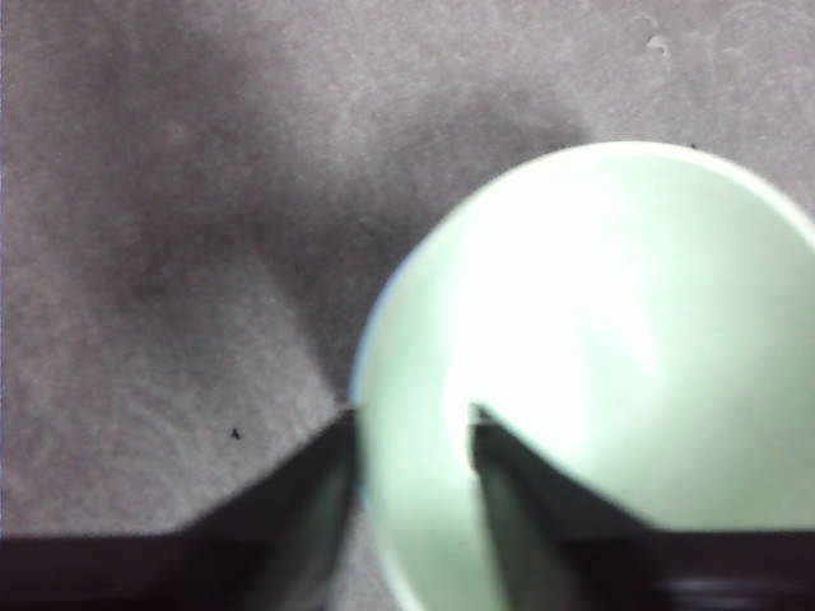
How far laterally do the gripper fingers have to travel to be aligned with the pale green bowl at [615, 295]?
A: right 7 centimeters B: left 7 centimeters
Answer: A: right 7 centimeters
